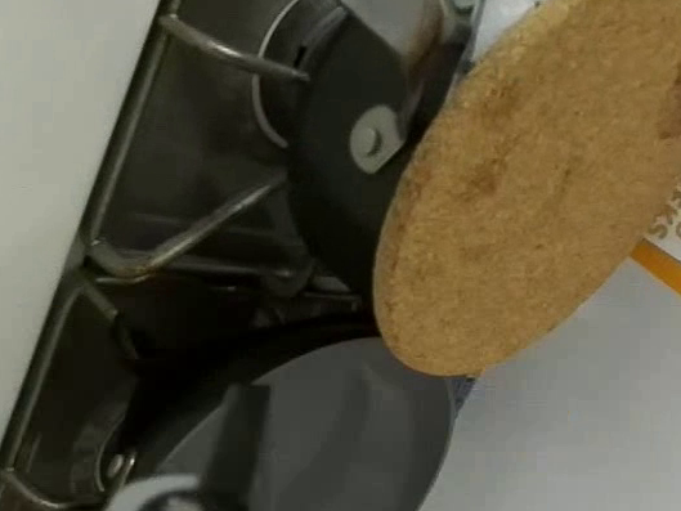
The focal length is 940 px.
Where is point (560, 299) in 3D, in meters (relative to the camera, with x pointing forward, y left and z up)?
(0.427, -0.100, -0.020)

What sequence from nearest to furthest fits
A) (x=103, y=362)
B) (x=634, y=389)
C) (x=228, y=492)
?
1. (x=228, y=492)
2. (x=103, y=362)
3. (x=634, y=389)

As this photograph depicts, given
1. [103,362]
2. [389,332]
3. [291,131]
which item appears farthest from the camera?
[103,362]

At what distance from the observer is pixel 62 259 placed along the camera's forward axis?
0.40 m

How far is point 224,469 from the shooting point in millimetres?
127

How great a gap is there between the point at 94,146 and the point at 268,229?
0.09m

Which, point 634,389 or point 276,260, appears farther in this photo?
point 634,389

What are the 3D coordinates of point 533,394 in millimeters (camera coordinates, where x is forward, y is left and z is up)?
(607, -125, -91)

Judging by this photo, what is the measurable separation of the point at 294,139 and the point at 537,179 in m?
0.10

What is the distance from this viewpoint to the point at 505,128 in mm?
323

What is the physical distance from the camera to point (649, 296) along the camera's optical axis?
0.56m

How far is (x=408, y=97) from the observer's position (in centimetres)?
32.4

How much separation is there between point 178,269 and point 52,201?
0.225 feet

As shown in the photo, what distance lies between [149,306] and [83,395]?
55 mm

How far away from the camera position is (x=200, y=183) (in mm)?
429

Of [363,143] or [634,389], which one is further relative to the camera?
[634,389]

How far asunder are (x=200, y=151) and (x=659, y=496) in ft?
1.10

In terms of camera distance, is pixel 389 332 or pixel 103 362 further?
pixel 103 362

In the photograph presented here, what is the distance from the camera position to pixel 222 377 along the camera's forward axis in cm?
41.3

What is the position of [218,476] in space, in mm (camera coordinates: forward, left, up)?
(125, 16, -30)

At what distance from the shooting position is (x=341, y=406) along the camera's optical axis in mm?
452

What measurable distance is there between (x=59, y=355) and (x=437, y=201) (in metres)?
0.20

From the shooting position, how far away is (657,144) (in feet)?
1.32
